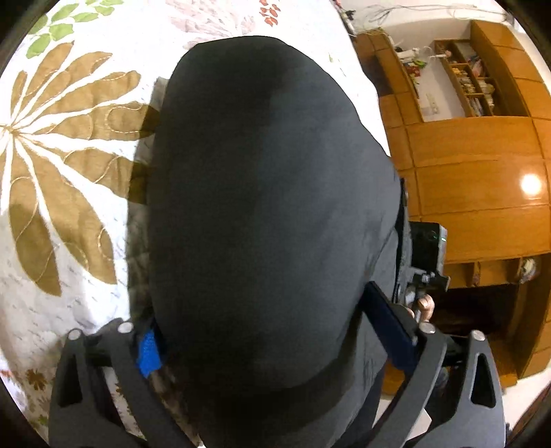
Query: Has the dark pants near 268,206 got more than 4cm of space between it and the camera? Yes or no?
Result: yes
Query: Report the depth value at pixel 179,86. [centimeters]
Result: 7.4cm, roughly.
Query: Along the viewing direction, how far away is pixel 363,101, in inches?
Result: Depth: 19.4in.
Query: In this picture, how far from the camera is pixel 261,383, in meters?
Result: That's 0.067m.
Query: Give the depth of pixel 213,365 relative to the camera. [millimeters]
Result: It's about 69mm away.
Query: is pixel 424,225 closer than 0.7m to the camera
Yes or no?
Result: yes
